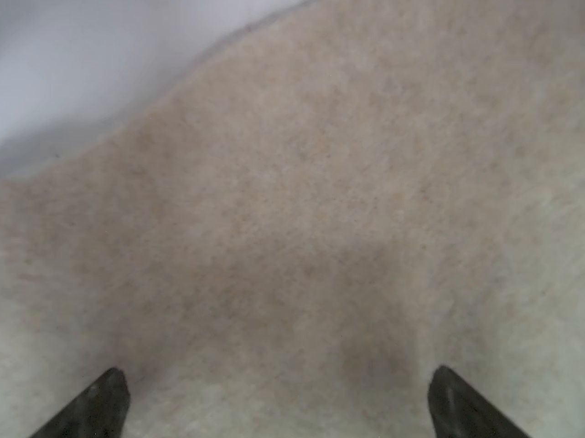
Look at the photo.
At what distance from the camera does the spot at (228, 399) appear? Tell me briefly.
11cm, roughly.

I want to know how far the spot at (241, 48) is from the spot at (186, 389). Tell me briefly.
11cm

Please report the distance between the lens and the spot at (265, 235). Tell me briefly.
Somewhere near 11cm.

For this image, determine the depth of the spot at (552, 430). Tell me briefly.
It's 12cm away.

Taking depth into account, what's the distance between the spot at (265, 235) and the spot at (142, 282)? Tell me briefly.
Roughly 5cm.

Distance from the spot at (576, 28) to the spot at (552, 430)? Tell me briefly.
13cm or so.

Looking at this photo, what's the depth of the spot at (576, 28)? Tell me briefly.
The camera is 11cm from the spot at (576, 28).

